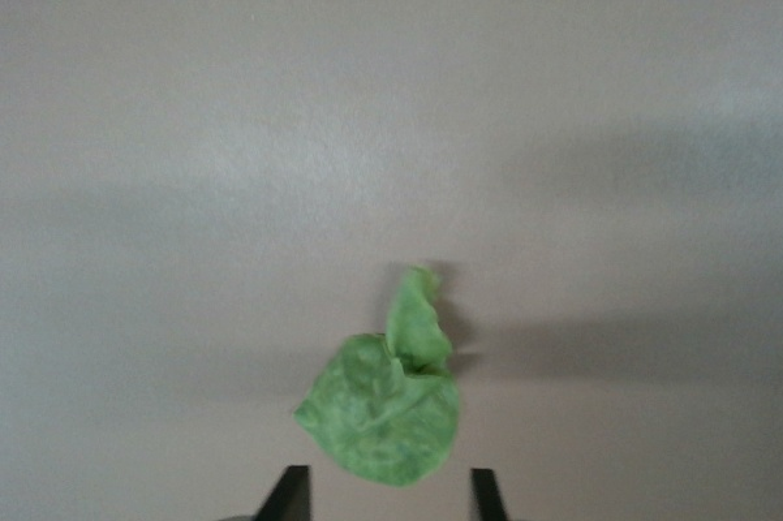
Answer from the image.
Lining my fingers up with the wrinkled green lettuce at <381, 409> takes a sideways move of 0.013 meters left.
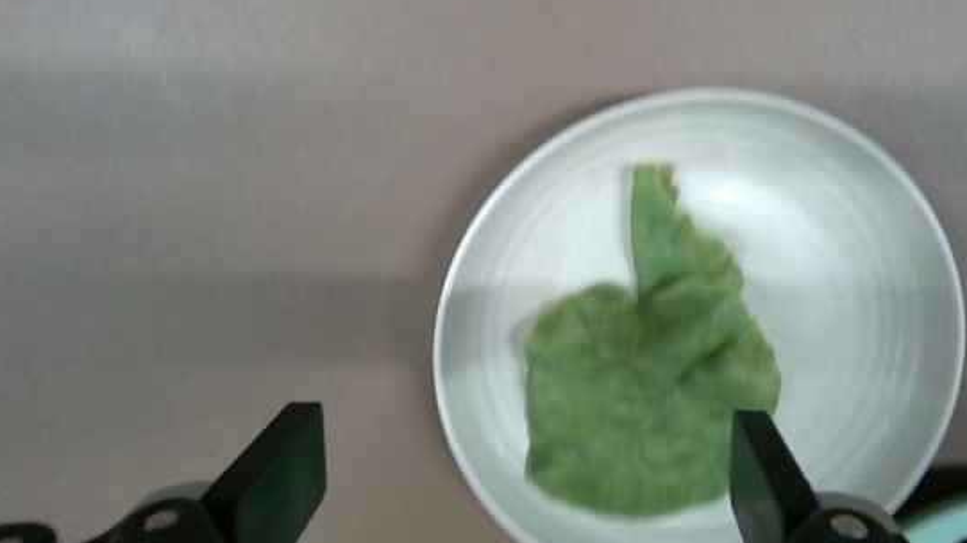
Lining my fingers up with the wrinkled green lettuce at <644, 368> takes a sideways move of 0.037 meters right.
